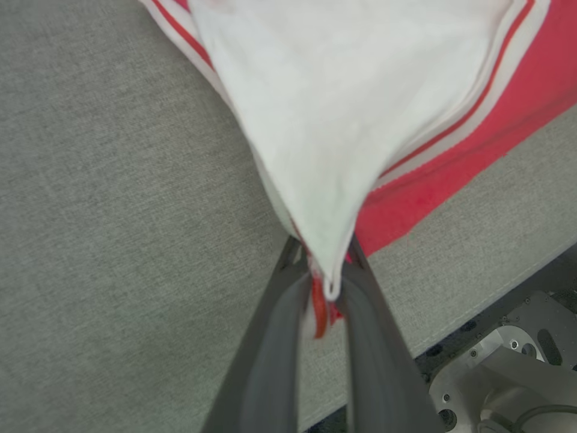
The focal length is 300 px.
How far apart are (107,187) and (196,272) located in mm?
51

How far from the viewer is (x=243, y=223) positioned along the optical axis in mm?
135

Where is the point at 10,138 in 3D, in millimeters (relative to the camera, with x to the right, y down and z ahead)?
(-114, -32, 123)

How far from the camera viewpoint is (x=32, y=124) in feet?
0.406

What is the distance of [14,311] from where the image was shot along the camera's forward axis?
0.402 ft

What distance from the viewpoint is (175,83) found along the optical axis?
13.1 cm

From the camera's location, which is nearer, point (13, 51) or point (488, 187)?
point (13, 51)

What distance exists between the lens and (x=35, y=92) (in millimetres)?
124

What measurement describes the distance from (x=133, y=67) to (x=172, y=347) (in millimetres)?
124

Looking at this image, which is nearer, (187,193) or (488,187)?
(187,193)

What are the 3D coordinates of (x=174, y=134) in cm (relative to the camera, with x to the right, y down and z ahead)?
(-5.0, -3.6, 13.0)

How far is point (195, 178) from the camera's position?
132 millimetres

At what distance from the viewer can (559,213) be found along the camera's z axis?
0.541 ft

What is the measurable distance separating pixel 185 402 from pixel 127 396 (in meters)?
0.024

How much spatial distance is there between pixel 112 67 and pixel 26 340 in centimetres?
11.9

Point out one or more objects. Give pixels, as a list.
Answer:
- white sleeve [341,119]

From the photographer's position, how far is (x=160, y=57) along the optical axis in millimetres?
130
